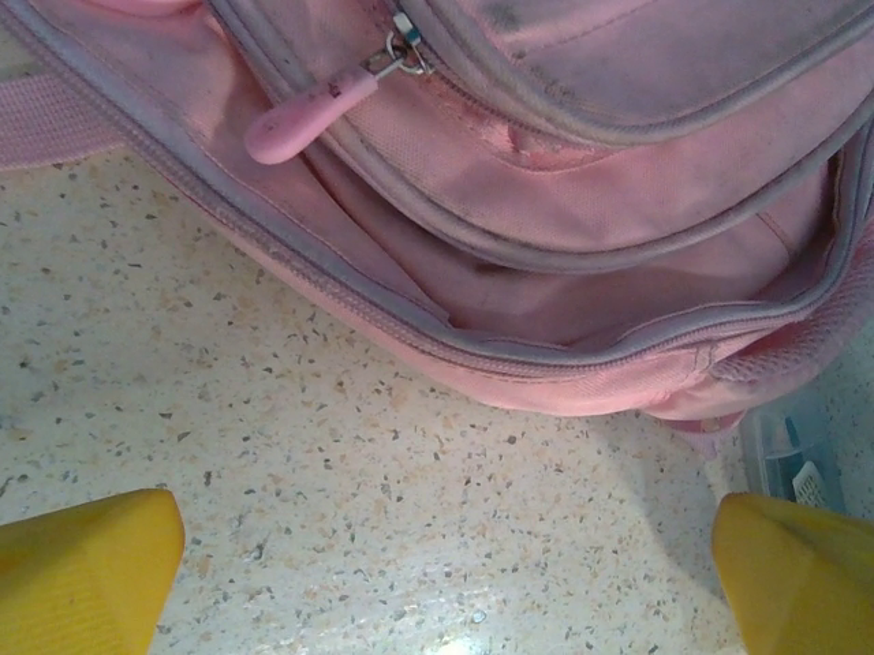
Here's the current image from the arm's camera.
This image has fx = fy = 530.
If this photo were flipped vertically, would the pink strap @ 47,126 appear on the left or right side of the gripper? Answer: left
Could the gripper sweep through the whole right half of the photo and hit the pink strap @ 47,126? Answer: no
